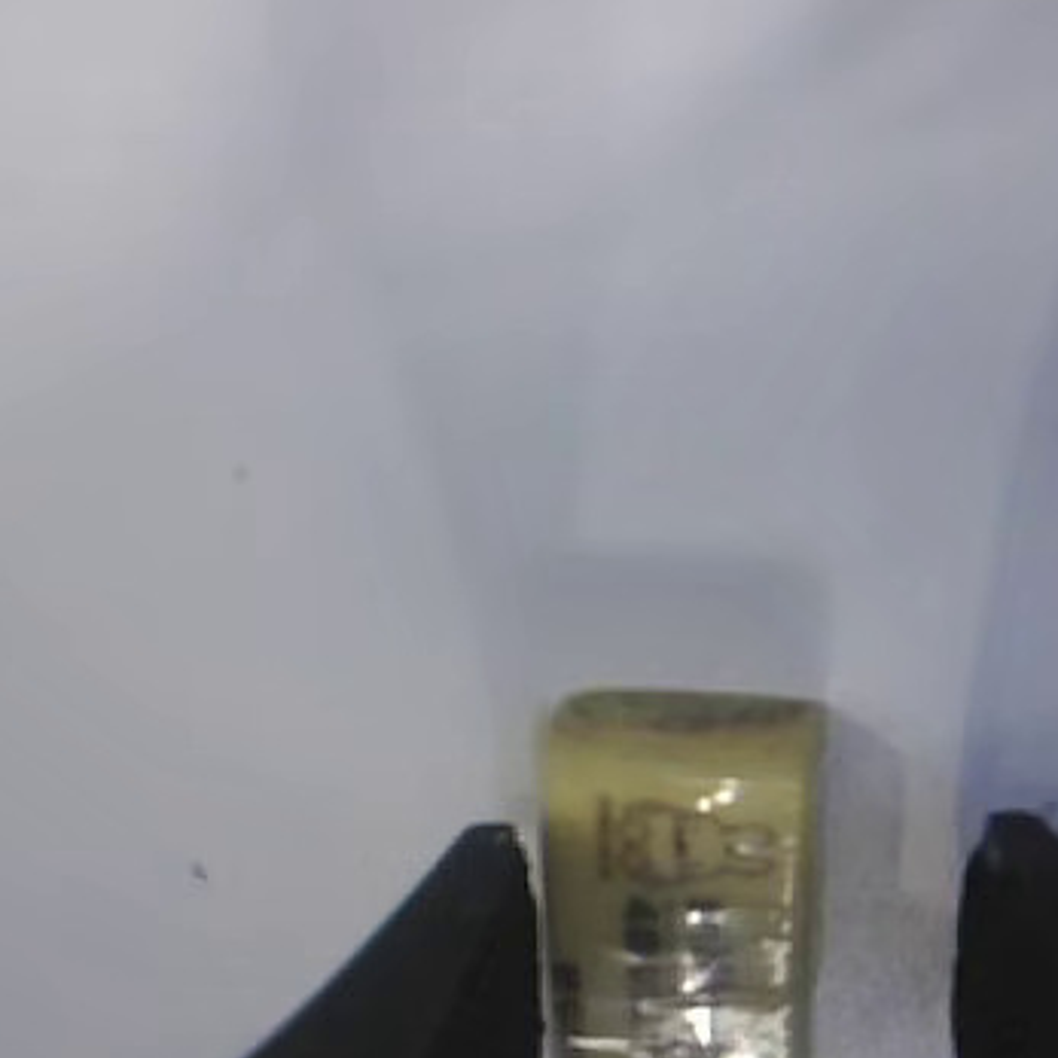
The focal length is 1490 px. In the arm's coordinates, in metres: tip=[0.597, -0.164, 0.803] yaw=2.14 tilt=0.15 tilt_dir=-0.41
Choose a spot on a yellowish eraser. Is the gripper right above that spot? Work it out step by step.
Yellowish eraser: pixel (678, 891)
Spot straight below the gripper: (736, 863)
Offset right in the image ≈ -0.004 m
Offset up in the image ≈ 0.000 m
Image right, in the arm's axes = (cos(yaw), sin(yaw)) = (cos(2.14), sin(2.14)) = (-0.539, 0.842)
Image up, in the arm's axes = (-sin(yaw), cos(yaw)) = (-0.842, -0.539)
Move = offset right × image right + offset up × image up = -0.004 × (-0.539, 0.842) + 0.000 × (-0.842, -0.539) = (0.002, -0.003) m
New position = tip + move = (0.597, -0.164) + (0.002, -0.003) = (0.599, -0.167) m
Length of the move = √(0.002² + (-0.003)²) = 0.004 m
Lined up (within 0.02 m)? 0.004 < 0.02, so yes
